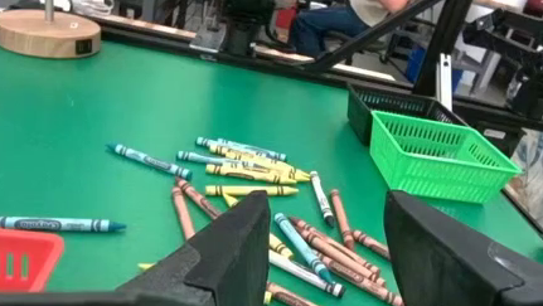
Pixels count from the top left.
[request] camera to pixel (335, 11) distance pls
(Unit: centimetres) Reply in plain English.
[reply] Pixel (335, 11) appears at a camera distance of 261.0 centimetres.
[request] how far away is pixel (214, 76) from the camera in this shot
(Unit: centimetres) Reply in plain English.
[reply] From the viewpoint of this photo, pixel (214, 76) is 72.4 centimetres away.
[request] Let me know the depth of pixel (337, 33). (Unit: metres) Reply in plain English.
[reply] The camera sees pixel (337, 33) at a depth of 2.670 metres.
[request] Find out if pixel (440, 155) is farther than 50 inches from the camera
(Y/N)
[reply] N
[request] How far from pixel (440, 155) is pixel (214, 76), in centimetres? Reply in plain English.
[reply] The segment joining pixel (214, 76) and pixel (440, 155) has a length of 39.8 centimetres.
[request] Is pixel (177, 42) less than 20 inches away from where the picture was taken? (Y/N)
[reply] N
